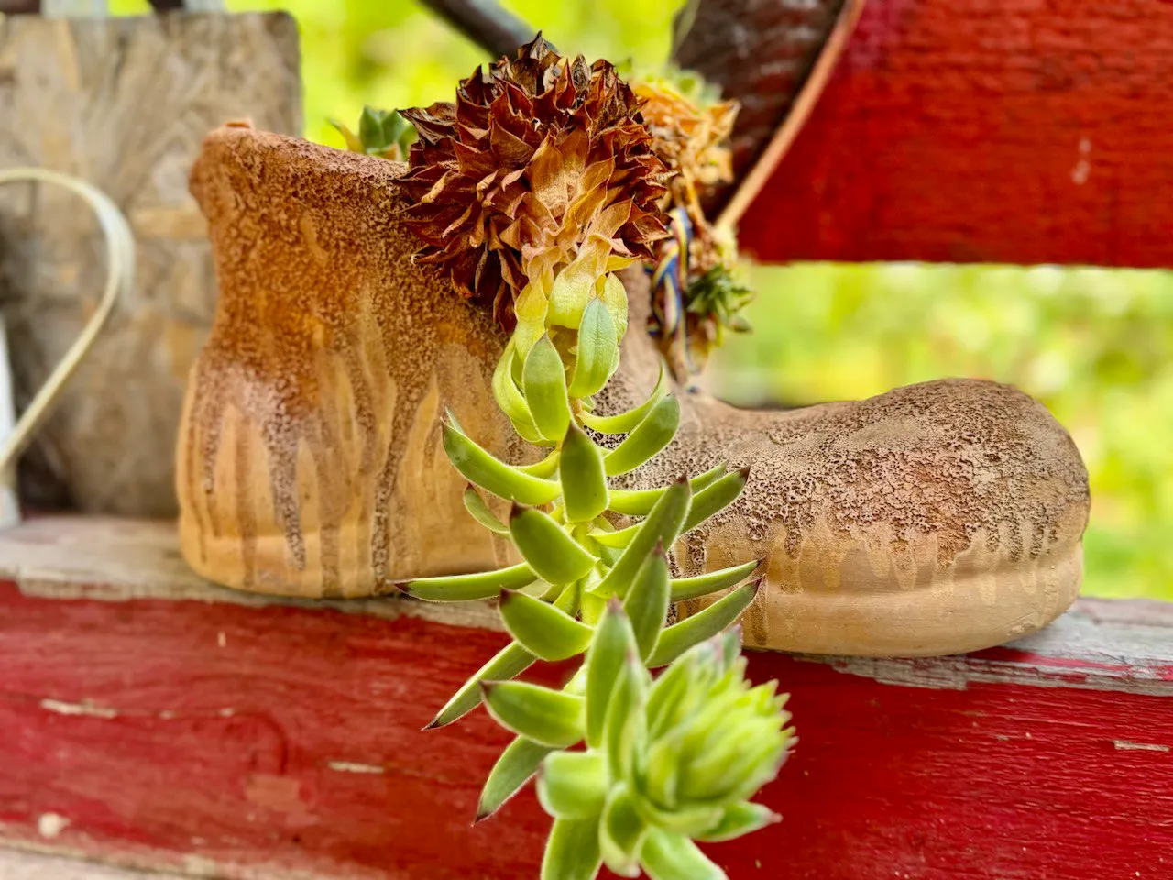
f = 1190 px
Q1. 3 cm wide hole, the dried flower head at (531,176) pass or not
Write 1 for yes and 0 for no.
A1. 0

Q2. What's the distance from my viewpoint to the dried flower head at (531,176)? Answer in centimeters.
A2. 24.4 cm

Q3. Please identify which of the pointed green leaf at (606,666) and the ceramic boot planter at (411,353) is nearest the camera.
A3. the pointed green leaf

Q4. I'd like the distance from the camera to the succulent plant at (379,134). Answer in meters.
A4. 0.316 m

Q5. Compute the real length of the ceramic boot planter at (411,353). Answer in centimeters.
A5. 22.2 cm

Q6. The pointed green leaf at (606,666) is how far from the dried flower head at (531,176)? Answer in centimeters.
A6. 10.4 cm

